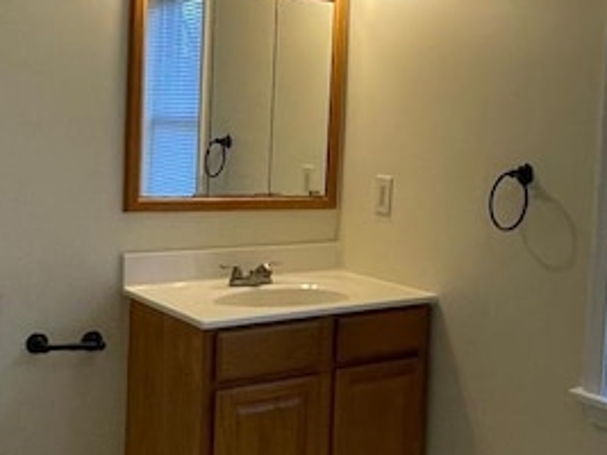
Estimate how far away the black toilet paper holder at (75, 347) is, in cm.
285.2
